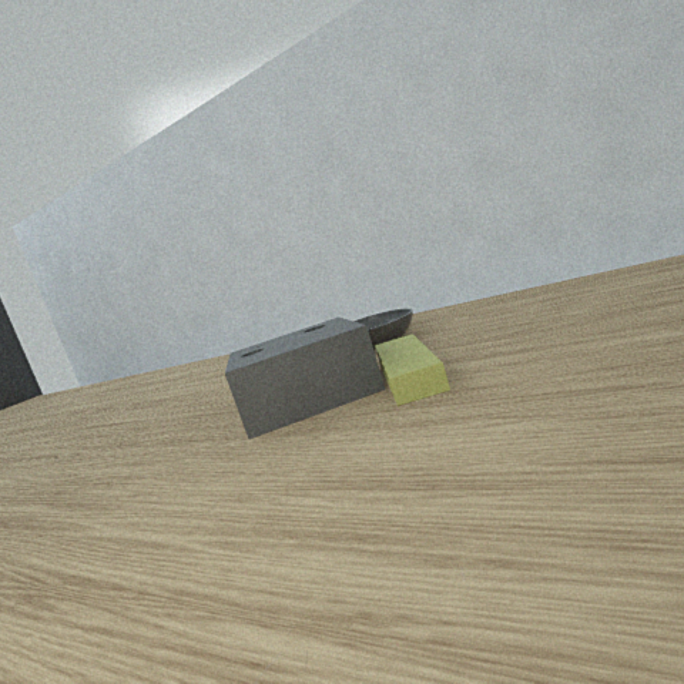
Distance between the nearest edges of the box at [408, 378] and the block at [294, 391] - 0.4 cm
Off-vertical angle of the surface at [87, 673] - 90 degrees
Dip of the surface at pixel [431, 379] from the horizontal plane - 90 degrees
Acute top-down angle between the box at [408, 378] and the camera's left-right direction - 89 degrees
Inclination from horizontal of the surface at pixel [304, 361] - 90 degrees
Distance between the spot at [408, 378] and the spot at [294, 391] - 10.3 cm
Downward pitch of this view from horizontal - 10 degrees
